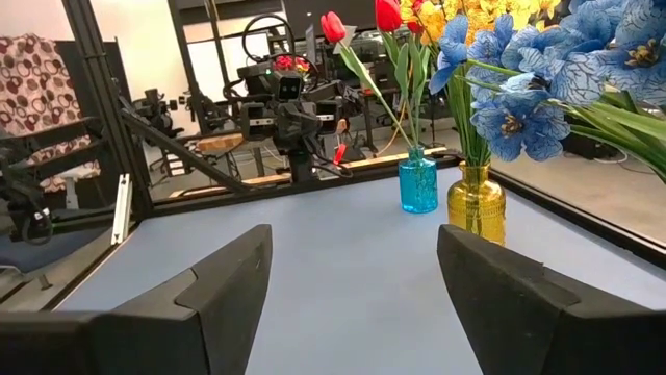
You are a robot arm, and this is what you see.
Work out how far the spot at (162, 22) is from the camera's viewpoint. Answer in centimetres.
From the lens, the spot at (162, 22) is about 318.5 centimetres away.

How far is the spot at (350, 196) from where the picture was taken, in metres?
From the viewpoint of this photo, the spot at (350, 196) is 0.695 metres away.

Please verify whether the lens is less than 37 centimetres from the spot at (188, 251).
no

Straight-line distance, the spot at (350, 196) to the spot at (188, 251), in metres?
Measured in 3D, the distance from the spot at (350, 196) to the spot at (188, 251) is 0.318 metres.

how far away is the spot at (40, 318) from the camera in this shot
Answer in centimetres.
The estimated depth of the spot at (40, 318) from the camera is 3.5 centimetres.

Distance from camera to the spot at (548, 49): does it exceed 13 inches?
no

